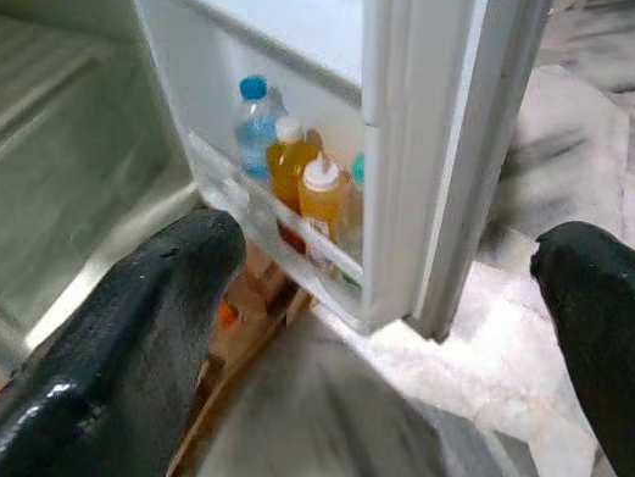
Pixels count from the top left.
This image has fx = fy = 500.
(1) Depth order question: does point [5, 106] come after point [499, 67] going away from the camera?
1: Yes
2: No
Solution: 1
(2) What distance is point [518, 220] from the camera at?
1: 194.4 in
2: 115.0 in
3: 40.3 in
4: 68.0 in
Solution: 3
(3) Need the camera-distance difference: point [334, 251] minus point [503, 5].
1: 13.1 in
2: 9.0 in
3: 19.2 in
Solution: 2
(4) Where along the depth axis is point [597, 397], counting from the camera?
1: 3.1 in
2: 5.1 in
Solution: 1
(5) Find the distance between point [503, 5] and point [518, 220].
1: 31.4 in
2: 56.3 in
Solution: 1
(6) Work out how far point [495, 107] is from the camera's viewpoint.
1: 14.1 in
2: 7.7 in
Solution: 1
